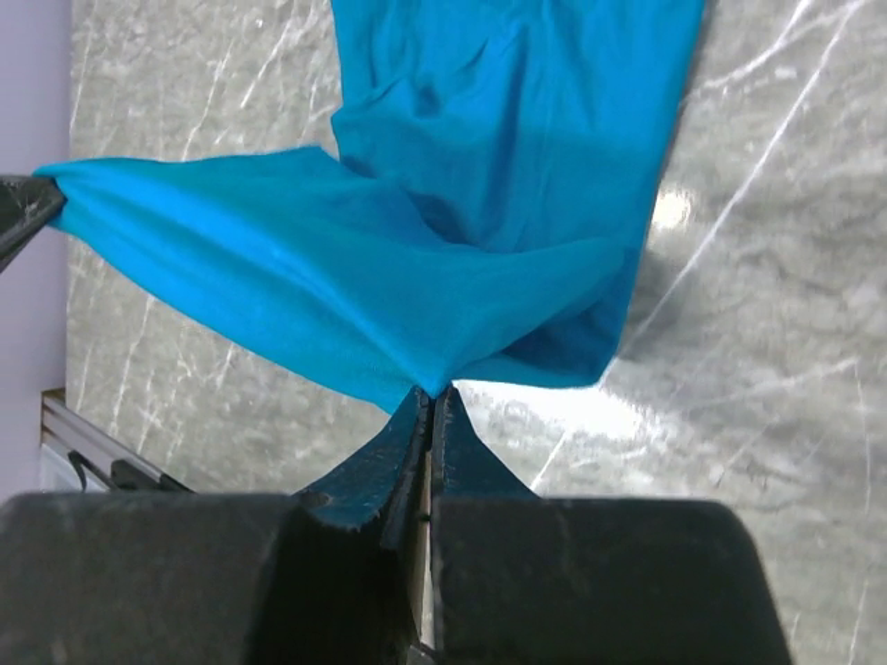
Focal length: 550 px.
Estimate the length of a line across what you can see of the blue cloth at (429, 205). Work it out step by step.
Actual size ≈ 28.5 cm
Edges: (67, 205), (652, 205)
Size in pixels = 652 - 67 = 585 px
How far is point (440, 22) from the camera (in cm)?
32.8
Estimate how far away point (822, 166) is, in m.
0.24
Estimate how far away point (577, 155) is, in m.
0.29
